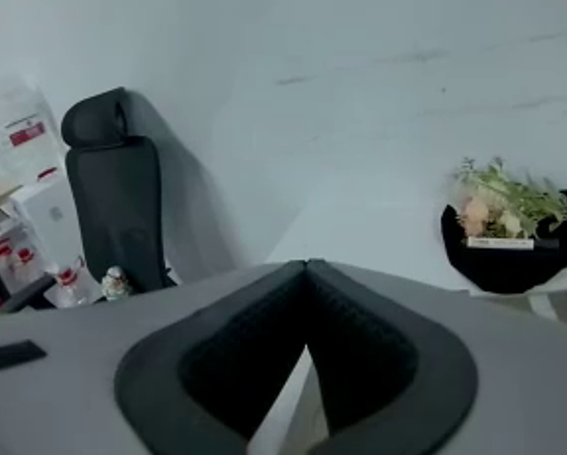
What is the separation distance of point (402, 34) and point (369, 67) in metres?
0.086

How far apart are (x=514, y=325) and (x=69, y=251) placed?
1691 mm

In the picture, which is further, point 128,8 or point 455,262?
point 128,8

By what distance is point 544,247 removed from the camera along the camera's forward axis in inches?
14.69

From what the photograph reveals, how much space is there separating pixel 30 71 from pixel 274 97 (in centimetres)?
142.7

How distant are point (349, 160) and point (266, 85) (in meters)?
0.240

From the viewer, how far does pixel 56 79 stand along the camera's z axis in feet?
3.276

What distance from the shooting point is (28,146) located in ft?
3.766

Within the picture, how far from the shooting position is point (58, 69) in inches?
37.50

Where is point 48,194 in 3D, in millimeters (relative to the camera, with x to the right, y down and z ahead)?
(-1102, -74, 1238)

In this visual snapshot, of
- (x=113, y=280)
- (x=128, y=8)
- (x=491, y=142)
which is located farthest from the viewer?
(x=113, y=280)

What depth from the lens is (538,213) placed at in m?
0.411

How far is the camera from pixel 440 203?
0.568 meters

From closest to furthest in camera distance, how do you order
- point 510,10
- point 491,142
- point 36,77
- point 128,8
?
point 510,10
point 491,142
point 128,8
point 36,77

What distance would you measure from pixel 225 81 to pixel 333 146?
0.963ft

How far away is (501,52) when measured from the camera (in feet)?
1.141

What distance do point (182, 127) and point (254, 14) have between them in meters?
0.391

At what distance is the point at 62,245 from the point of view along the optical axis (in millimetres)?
1325

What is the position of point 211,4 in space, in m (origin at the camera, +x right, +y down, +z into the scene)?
(-0.170, -0.466, 0.513)

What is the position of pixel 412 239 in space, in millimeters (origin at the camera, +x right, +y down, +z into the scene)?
(241, 32, 553)

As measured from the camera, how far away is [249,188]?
2.574 ft

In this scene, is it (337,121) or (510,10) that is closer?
(510,10)

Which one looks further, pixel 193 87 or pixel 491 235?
pixel 193 87
